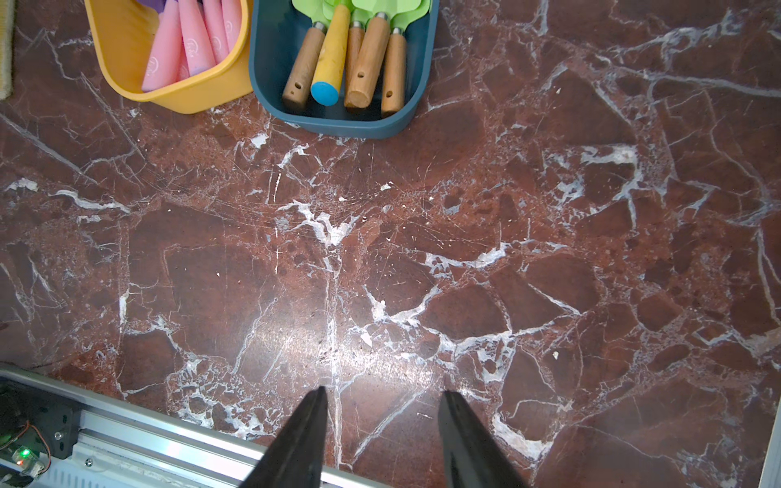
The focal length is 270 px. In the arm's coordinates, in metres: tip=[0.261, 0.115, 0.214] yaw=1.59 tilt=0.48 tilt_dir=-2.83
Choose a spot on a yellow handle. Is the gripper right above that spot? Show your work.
Yellow handle: pixel (329, 70)
Where the gripper would land: (411, 293)
Gap right in the image ≈ -0.071 m
Gap up in the image ≈ 0.196 m
Image right, in the arm's axes = (cos(yaw), sin(yaw)) = (cos(1.59), sin(1.59)) = (-0.019, 1.000)
Image up, in the arm's axes = (-sin(yaw), cos(yaw)) = (-1.000, -0.019)
Move = gap right · image right + gap up · image up = -0.071 · (-0.019, 1.000) + 0.196 · (-1.000, -0.019) = (-0.195, -0.075) m
Target = tip + move = (0.261, 0.115) + (-0.195, -0.075) = (0.066, 0.040) m
Distance to move = √((-0.195)² + (-0.075)²) = 0.209 m
Lined up (within 0.02 m)? 0.209 ≥ 0.02, so no
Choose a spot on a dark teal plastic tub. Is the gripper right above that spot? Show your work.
Dark teal plastic tub: pixel (280, 24)
Where the gripper would land: (411, 293)
Gap right in the image ≈ -0.133 m
Gap up in the image ≈ 0.260 m
Image right, in the arm's axes = (cos(yaw), sin(yaw)) = (cos(1.59), sin(1.59)) = (-0.019, 1.000)
Image up, in the arm's axes = (-sin(yaw), cos(yaw)) = (-1.000, -0.019)
Move = gap right · image right + gap up · image up = -0.133 · (-0.019, 1.000) + 0.260 · (-1.000, -0.019) = (-0.257, -0.138) m
Target = tip + move = (0.261, 0.115) + (-0.257, -0.138) = (0.004, -0.023) m
Distance to move = √((-0.257)² + (-0.138)²) = 0.292 m
Lined up (within 0.02 m)? 0.292 ≥ 0.02, so no
